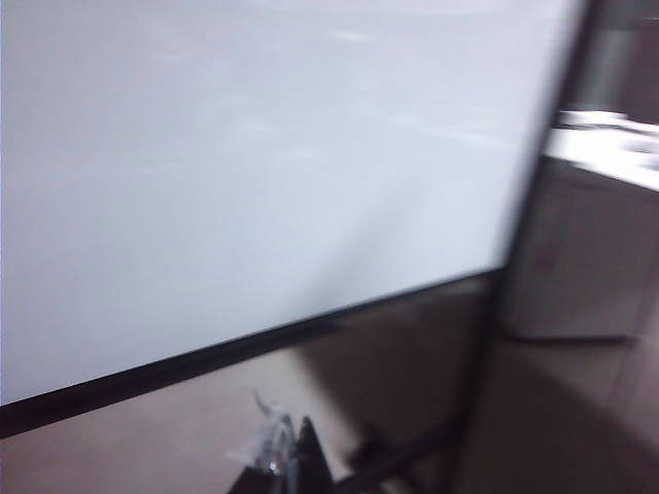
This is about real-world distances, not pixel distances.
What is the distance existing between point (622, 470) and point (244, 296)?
122.4cm

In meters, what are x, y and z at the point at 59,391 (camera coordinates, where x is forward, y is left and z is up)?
(0.436, 0.259, -0.133)

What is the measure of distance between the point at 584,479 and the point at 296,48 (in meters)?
1.27

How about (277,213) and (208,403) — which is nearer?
(277,213)

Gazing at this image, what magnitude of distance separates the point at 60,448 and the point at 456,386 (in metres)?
1.14

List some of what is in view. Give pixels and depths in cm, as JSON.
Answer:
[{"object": "board", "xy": [257, 153], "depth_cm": 44.6}, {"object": "pale cabinet", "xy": [576, 256], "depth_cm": 158.4}]

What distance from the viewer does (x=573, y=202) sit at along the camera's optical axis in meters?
1.49

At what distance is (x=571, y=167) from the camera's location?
1156mm

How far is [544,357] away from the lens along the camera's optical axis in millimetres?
1653

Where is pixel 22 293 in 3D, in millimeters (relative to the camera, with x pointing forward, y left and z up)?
(392, 264, -38)

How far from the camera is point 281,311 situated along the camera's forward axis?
53.5 centimetres

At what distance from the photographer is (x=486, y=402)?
142.5 cm

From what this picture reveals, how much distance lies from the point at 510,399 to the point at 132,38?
1.43 meters

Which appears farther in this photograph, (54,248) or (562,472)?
(562,472)

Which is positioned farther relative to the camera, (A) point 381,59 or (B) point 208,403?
(B) point 208,403

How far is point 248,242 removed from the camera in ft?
1.57

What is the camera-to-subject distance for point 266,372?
1.51 m

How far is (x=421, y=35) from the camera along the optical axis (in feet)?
1.59
